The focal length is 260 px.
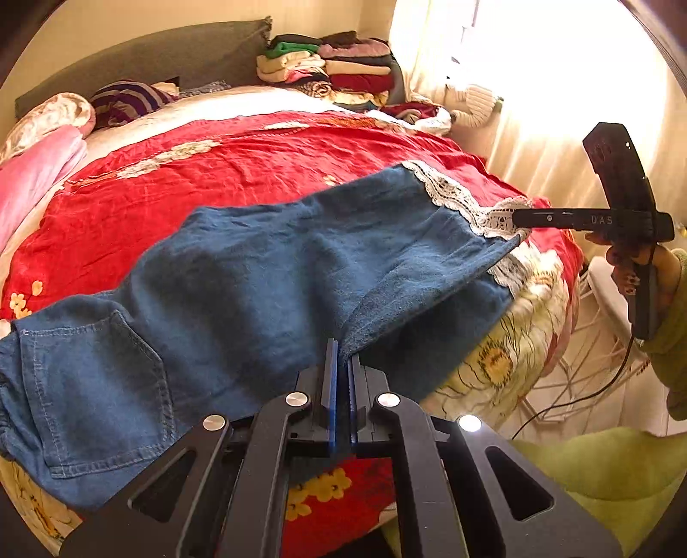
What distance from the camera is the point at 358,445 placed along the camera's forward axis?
0.07 meters

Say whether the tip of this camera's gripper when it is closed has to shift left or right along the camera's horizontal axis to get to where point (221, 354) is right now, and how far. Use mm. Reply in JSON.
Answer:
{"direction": "left", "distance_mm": 70}

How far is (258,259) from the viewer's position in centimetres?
18.0

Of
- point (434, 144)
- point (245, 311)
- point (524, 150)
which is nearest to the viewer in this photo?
point (245, 311)

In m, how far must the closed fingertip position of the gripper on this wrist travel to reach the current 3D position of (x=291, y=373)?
0.03

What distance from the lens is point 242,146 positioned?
385mm

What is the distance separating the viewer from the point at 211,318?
0.486ft

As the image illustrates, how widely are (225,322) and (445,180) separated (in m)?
0.27

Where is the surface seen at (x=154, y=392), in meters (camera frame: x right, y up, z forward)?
(-0.109, -0.064, 0.117)

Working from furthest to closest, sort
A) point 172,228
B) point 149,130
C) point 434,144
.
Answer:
point 149,130, point 434,144, point 172,228

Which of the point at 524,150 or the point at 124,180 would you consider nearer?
the point at 124,180

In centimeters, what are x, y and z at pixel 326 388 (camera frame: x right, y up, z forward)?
(-0.5, -3.6, 8.5)

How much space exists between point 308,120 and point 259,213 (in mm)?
459

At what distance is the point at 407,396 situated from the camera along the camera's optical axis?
15.2 cm

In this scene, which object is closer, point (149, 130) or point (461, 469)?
point (461, 469)

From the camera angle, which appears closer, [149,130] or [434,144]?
[434,144]

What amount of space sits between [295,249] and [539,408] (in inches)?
36.72

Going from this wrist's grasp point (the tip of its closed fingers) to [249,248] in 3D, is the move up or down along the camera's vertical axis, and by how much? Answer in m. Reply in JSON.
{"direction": "up", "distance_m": 0.060}

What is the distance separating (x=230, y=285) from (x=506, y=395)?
9.26 inches

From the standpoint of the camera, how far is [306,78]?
1.30 meters

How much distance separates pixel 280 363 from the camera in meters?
0.14

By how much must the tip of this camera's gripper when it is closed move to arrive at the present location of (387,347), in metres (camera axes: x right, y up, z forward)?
(0.030, -0.008, 0.039)

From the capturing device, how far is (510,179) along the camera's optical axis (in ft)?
4.21

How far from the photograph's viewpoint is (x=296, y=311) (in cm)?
16.5

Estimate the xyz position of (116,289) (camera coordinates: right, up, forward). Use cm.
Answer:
(-17.9, -0.5, 15.3)

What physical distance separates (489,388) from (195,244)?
0.836 feet

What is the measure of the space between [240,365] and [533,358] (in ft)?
0.83
